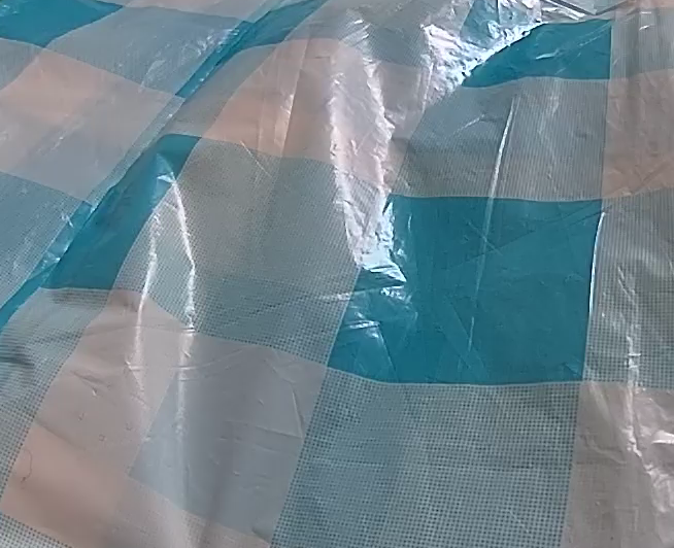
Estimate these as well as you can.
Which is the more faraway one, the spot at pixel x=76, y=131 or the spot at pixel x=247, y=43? That would be the spot at pixel x=247, y=43.
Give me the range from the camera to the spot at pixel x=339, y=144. Close to 174 millimeters.
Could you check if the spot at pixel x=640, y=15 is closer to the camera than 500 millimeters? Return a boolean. True
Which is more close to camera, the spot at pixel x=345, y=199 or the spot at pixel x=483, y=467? The spot at pixel x=483, y=467 sits closer.
